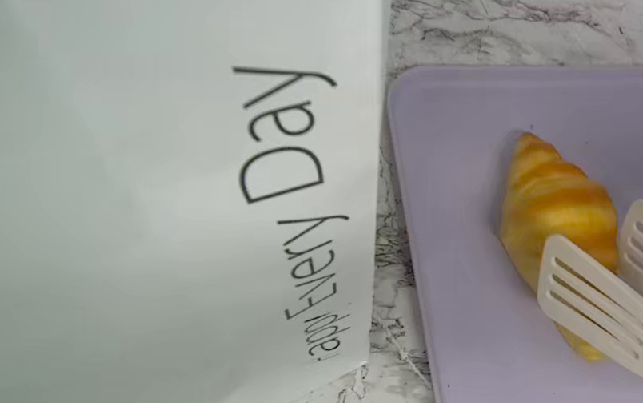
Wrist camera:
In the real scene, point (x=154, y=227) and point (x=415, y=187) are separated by 24 centimetres, point to point.
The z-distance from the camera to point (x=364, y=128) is 14 centimetres.
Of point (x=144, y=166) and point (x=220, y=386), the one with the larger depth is point (x=220, y=386).
